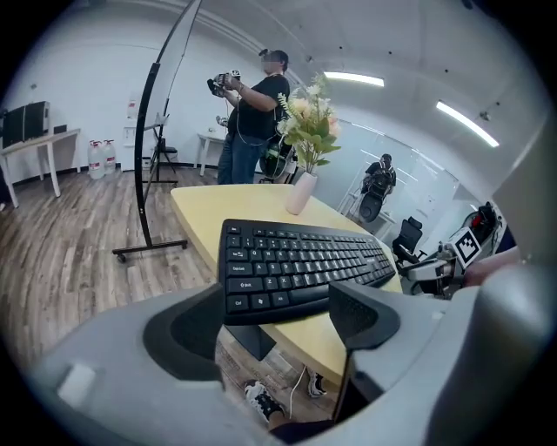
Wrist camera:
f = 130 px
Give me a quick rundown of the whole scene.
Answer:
A fisheye view shows a black keyboard in front of the gripper, by a pale yellow table with a vase of flowers on it. A person in a dark top stands behind the table holding some equipment, and another figure is further back. The room is bright with white walls, strip lights and a few other tables and chairs.
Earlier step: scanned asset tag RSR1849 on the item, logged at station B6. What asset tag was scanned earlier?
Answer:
The scanned asset tag was RSR1849.
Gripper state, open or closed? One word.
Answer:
Open
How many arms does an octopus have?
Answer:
An octopus has eight arms.
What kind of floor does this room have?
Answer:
The floor has a wood-plank look in greyish brown tones.
Distance of the spot at pixel column 345, row 162 from the lens?
Answer:
305.7 cm
